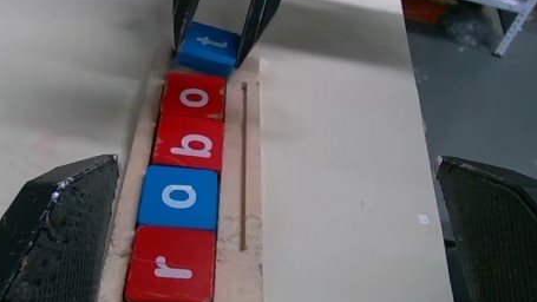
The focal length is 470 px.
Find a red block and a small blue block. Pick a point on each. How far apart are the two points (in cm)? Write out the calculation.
Red block: at (171, 269), depth: about 17.3 cm
Small blue block: at (179, 196), depth: about 19.6 cm
Gap in the image plane: about 2.4 cm
Depth gap = 19.6 - 17.3 = 2.3 cm
Distance = sqrt(gap in the image plane^2 + depth gap^2) = sqrt(2.4^2 + 2.3^2) = 3.3 cm
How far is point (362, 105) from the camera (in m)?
0.27
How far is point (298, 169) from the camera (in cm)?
23.0
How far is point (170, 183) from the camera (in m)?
0.20
